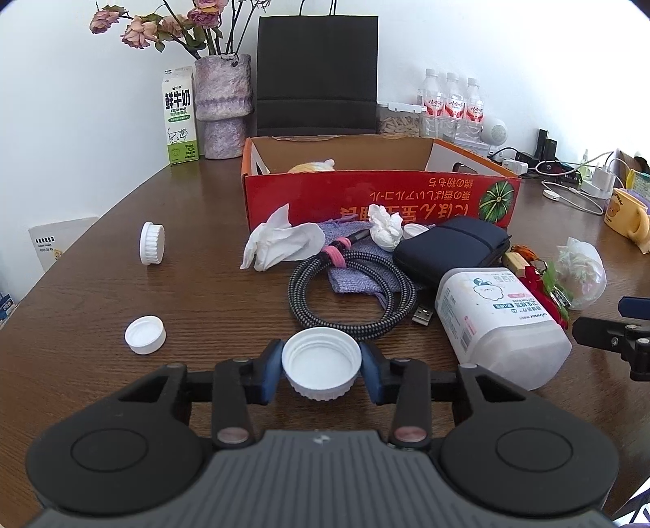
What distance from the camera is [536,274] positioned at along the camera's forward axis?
0.604 feet

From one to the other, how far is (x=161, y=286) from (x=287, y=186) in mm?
143

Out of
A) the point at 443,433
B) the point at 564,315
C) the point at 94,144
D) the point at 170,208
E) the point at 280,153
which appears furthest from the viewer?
the point at 94,144

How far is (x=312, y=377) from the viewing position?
0.13m

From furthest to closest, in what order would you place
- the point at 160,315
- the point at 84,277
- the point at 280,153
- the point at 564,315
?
the point at 280,153 > the point at 84,277 > the point at 160,315 > the point at 564,315

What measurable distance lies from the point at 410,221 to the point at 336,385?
23.1 centimetres

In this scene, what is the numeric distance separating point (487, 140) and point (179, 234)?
2.500 ft

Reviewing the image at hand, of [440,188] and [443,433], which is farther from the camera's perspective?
[440,188]

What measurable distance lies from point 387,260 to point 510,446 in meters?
0.19

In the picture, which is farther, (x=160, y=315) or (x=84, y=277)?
(x=84, y=277)

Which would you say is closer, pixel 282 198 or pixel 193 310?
pixel 193 310

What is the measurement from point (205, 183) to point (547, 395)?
0.53m

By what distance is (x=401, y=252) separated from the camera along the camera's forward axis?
0.761 feet

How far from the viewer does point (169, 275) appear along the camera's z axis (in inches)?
9.91

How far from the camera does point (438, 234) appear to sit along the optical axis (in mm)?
248

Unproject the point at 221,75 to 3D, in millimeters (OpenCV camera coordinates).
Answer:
(-209, -404, 503)

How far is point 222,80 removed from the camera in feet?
1.67

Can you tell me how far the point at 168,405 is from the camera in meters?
0.07

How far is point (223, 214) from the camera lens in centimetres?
35.9

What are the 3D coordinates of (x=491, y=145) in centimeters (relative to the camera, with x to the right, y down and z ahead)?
(45.4, -34.0, 67.5)

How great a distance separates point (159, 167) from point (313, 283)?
0.71 metres

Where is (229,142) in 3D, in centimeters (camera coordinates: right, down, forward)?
(-20.6, -28.6, 60.5)

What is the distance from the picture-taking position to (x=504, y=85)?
62.0cm
